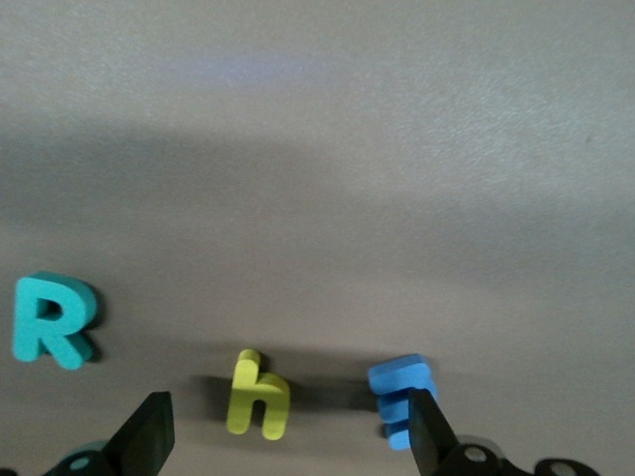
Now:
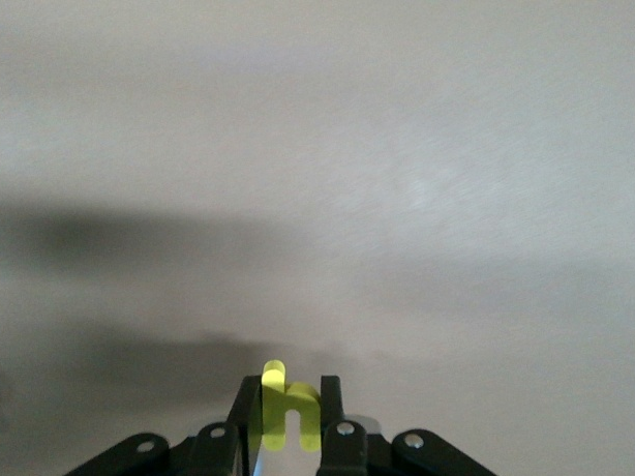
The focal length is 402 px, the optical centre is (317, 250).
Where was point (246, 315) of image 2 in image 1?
[454, 219]
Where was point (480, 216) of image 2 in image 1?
out of view
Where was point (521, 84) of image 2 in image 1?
out of view
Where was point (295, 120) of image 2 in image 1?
out of view
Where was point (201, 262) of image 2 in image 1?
[400, 139]
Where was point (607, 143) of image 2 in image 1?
out of view
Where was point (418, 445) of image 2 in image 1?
on the gripper
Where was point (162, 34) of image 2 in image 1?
out of view
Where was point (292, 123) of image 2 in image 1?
out of view
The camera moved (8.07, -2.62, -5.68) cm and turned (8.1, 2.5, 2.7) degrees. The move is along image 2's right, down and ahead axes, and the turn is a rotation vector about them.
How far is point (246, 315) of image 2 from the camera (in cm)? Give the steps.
Same point in image 1: (454, 219)
Lens distortion: small
With the camera's turn undone = (454, 219) rotated by (-8.1, -2.5, -2.7) degrees = (434, 270)
Disparity in x = 434 - 246 = 188 px
Pixels from centre = 434 - 317 = 117 px
Depth = (focal length · move right - pixels from centre · move ahead) / disparity = (402 · 8.07 - 117 · (-5.68)) / 188 = (3244.14 - (-664.56)) / 188 = 3908.7 / 188 = 20.8 cm
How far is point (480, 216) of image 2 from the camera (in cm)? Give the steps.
Same point in image 1: out of view, so can't triangulate
Depth by eye ≈ 21.2 cm
